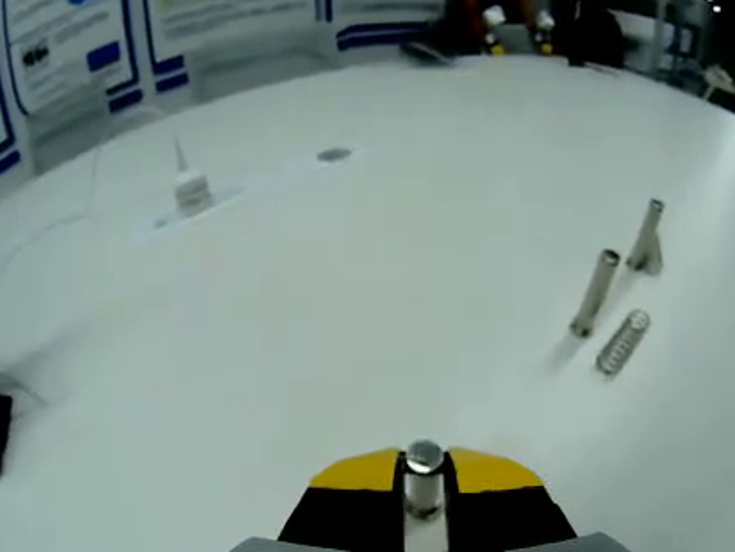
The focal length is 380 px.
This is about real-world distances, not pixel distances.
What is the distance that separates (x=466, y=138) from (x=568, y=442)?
0.404 meters

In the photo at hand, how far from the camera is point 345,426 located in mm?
177

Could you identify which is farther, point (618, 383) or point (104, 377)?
point (104, 377)

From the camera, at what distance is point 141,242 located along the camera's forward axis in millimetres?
327

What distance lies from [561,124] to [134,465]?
0.658 m

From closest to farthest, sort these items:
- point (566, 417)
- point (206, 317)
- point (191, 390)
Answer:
point (566, 417) < point (191, 390) < point (206, 317)

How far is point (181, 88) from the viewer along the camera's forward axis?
1633mm

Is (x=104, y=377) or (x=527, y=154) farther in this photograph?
(x=527, y=154)

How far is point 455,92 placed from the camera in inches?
26.38

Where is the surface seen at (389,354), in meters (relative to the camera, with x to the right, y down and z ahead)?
(0.012, 0.044, 0.208)

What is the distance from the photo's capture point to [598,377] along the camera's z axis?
0.583 feet

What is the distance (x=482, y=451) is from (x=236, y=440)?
0.399ft

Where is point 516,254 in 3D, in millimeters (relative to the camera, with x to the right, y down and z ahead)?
(111, -16, 267)

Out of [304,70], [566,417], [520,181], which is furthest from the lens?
[304,70]

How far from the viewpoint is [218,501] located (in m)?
0.147

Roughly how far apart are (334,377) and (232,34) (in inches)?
81.33

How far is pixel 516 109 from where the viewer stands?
0.571 meters

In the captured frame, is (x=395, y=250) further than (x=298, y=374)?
Yes

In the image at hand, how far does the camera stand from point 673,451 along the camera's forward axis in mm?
132

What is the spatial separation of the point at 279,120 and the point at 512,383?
0.553 meters

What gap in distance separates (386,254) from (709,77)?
5.802m

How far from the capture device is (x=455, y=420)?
0.567 feet

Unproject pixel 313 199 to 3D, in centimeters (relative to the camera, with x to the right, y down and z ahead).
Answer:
(-5.2, -7.2, 35.2)
